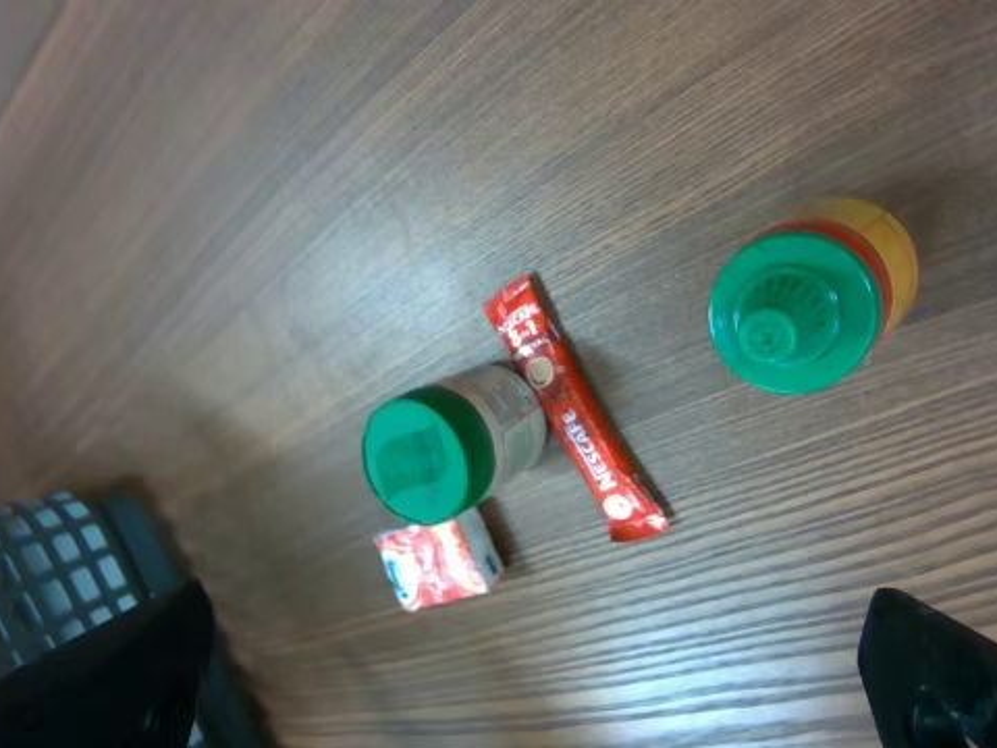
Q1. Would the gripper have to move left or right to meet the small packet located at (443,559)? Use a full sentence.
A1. The lateral correction needed for the small packet located at (443,559) is to the left.

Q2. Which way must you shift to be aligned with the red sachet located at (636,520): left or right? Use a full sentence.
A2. Compared with the jaws, the red sachet located at (636,520) is off to the right.

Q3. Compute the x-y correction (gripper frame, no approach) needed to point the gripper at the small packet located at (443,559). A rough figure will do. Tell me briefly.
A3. Go 6 cm left and 20 cm down.

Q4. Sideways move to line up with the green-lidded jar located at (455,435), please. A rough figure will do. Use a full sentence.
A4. The sideways correction needed to align the end effector with the green-lidded jar located at (455,435) is 4 cm left.

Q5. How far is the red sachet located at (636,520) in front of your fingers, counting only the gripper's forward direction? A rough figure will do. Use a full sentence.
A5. Projected onto the approach axis, the distance from the fingertips to the red sachet located at (636,520) comes to 22 cm.

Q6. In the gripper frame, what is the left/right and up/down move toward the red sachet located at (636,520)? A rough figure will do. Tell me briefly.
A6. Go 5 cm right and 15 cm down.

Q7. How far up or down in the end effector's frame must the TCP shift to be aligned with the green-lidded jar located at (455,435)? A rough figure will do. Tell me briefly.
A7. Shift 8 cm down.

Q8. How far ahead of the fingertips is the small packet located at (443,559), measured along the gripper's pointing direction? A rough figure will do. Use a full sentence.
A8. The gripper's remaining advance to be level with the small packet located at (443,559) is 25 cm.

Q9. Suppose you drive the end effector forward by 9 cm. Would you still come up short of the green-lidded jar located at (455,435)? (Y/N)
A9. Y

